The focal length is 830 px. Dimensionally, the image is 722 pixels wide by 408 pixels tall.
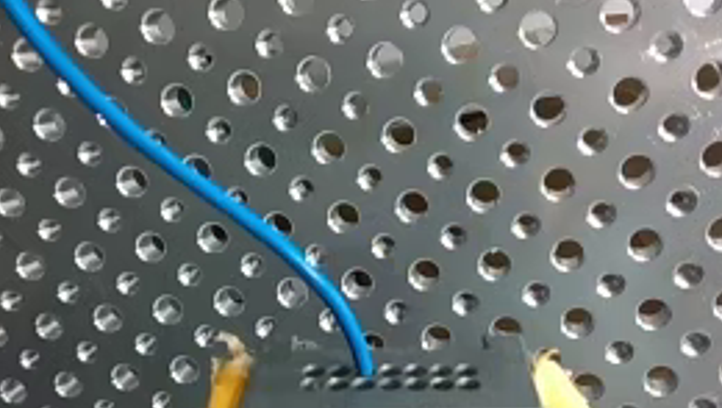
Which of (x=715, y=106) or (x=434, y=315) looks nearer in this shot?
(x=715, y=106)

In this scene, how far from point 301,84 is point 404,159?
3.5cm

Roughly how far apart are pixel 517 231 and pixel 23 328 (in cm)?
15.7

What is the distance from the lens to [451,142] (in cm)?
22.7

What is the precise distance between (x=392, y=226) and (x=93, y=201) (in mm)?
90

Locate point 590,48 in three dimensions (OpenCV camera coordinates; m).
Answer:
(0.058, -0.039, 0.216)

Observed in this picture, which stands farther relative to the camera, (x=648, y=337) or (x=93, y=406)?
(x=93, y=406)

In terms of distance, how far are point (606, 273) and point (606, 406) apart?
0.132 ft

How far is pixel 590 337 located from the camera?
0.232 m

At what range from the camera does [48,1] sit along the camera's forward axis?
0.786 feet

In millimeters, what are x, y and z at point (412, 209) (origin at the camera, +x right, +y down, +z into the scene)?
(15, 2, 240)

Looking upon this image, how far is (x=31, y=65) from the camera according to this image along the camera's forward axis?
0.801 ft

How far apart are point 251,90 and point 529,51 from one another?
0.251 feet

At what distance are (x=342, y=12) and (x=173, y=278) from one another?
9.3cm

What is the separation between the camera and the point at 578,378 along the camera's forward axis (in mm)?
239

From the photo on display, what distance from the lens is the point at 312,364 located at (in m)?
0.128

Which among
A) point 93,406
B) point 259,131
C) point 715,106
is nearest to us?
point 715,106

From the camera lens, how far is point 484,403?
0.381 feet

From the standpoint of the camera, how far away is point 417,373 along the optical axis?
0.125 m

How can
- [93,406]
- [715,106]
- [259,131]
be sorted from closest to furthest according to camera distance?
[715,106]
[259,131]
[93,406]

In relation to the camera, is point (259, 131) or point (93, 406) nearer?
point (259, 131)

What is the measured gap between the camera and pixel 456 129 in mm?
226

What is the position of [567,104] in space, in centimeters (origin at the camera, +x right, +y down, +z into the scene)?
(5.4, -2.6, 21.9)
